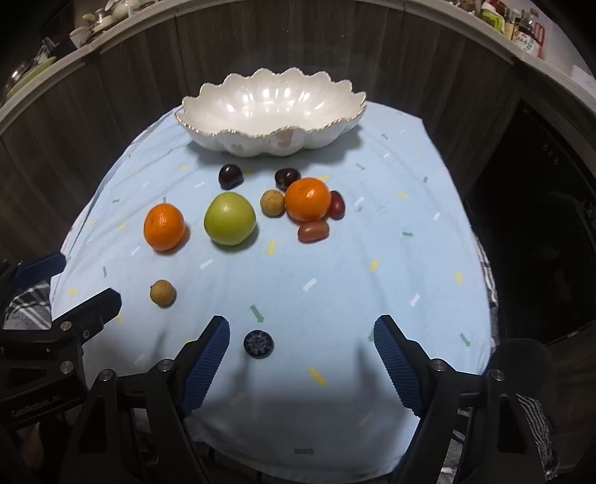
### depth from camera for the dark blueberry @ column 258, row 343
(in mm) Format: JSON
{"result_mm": 158}

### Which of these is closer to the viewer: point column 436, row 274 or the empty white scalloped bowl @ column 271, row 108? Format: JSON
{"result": "point column 436, row 274"}

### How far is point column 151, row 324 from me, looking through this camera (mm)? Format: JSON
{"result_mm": 167}

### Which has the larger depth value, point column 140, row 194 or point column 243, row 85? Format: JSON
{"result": "point column 243, row 85"}

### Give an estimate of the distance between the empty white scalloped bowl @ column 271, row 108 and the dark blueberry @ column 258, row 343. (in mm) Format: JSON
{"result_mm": 395}

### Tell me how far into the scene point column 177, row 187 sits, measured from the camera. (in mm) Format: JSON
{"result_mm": 255}

